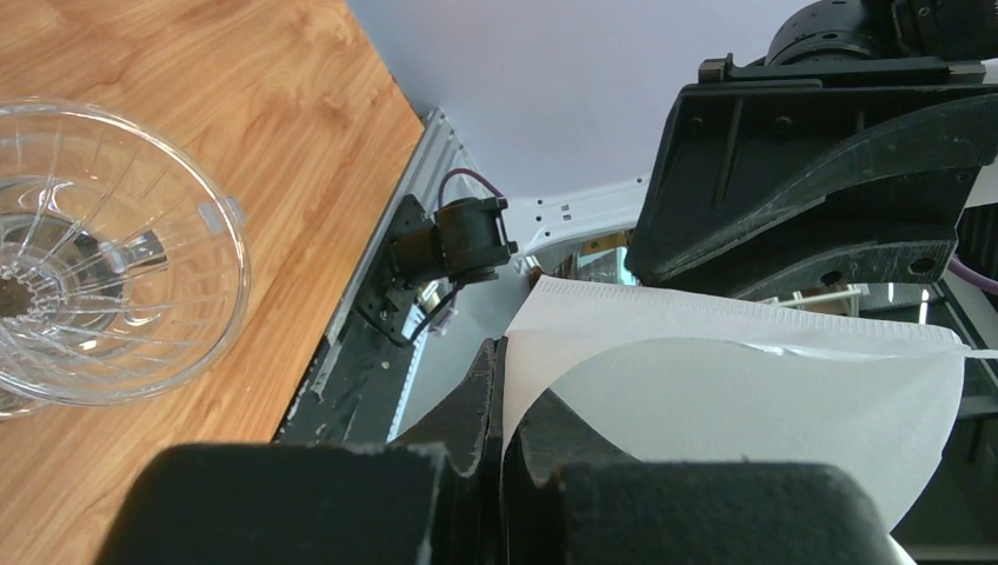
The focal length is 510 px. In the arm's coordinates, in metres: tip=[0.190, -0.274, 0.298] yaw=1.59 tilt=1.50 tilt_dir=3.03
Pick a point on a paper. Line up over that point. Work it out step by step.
Paper: pixel (709, 379)
Spot straight below the gripper: (33, 451)
Gap right in the picture ~ 0.006 m
Gap up in the picture ~ -0.017 m, after correcting for the viewing angle (in raw pixels, the point is above the landing spot)
Picture right, in the arm's axes = (cos(yaw), sin(yaw)) = (cos(1.59), sin(1.59)) = (-0.019, 1.000)
Picture up, in the arm's axes = (-sin(yaw), cos(yaw)) = (-1.000, -0.019)
Move = gap right * picture right + gap up * picture up = 0.006 * (-0.019, 1.000) + (-0.017) * (-1.000, -0.019) = (0.017, 0.006) m
Goal = tip + move = (0.190, -0.274) + (0.017, 0.006) = (0.207, -0.268) m
Length of the move = sqrt(0.017**2 + 0.006**2) = 0.018 m
Lined up already (within 0.02 m)? 0.018 < 0.02, so yes
